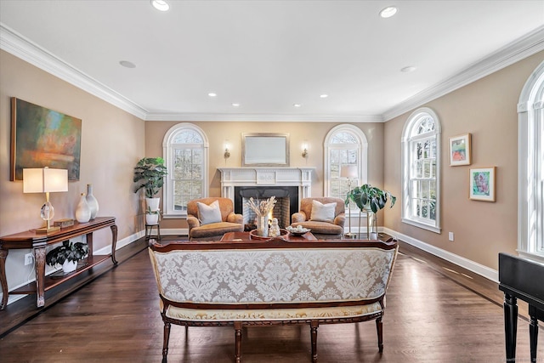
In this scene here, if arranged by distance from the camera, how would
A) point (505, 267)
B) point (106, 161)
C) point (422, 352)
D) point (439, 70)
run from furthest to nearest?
point (106, 161) > point (439, 70) > point (422, 352) > point (505, 267)

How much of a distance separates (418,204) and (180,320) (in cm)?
462

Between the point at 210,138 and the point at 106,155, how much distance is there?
6.85 feet

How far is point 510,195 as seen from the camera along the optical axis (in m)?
2.83

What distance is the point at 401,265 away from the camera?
3.57 metres

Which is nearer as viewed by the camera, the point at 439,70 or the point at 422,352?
the point at 422,352

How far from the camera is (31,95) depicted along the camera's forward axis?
279cm

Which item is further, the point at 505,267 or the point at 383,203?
the point at 383,203

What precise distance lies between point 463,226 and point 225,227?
367 centimetres

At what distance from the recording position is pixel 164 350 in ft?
5.59

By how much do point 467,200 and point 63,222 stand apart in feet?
17.3

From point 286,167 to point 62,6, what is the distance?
14.0 ft

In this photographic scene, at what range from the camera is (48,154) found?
2977 millimetres

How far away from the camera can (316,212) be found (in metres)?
4.67

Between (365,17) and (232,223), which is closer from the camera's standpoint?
(365,17)

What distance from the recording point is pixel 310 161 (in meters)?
5.70

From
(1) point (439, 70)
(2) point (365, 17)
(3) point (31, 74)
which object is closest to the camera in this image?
(2) point (365, 17)

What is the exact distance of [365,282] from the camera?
1.68 m

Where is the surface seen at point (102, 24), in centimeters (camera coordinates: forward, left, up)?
(230, 162, 150)

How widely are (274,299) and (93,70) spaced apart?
3.77 m

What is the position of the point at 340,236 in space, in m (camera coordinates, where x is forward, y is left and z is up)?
(4.28, -1.21, -0.98)

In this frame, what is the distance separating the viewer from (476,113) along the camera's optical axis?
328 centimetres

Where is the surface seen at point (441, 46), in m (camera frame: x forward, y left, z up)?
(2.72, -1.91, 1.52)
